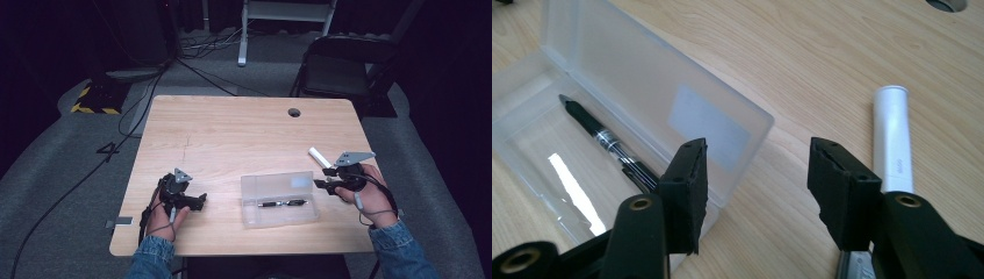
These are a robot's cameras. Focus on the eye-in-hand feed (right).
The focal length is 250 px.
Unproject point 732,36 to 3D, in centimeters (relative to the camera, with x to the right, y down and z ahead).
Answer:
(-0.5, -10.4, 25.5)

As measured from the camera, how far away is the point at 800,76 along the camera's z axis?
0.771ft

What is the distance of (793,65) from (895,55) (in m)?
0.11

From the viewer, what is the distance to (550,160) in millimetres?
191

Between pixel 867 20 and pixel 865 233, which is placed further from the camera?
pixel 867 20

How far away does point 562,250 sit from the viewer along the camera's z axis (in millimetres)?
164

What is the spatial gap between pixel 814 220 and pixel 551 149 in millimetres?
206

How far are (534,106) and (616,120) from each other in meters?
0.07

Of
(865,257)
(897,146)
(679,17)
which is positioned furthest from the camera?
(679,17)

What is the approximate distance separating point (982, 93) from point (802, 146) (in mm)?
184

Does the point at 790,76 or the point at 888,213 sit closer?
the point at 888,213

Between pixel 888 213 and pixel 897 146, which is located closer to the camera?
pixel 888 213

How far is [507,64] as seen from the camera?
23.0cm

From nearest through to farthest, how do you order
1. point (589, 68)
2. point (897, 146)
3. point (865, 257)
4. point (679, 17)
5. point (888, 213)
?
point (888, 213) → point (865, 257) → point (897, 146) → point (589, 68) → point (679, 17)

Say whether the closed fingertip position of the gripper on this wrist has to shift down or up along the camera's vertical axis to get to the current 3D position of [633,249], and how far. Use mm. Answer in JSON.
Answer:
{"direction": "down", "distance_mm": 17}

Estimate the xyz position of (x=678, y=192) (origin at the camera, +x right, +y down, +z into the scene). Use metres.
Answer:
(-0.017, 0.015, 0.071)

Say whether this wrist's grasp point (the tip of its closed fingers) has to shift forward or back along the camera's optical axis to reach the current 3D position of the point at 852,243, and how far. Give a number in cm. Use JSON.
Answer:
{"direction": "back", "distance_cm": 3.8}

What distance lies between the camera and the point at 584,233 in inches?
6.68

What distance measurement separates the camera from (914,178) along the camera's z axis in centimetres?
19.4

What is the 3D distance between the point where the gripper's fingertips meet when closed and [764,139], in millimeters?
91

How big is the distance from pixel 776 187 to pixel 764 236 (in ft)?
0.12

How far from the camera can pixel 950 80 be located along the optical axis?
238mm

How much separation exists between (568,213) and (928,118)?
0.30m

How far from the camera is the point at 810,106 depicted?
0.22 metres

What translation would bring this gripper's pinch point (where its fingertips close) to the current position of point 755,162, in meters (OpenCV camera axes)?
(0.005, 0.011, 0.083)

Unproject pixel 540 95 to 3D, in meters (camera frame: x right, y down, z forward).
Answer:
(-0.171, -0.037, 0.216)

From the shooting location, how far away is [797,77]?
235 millimetres
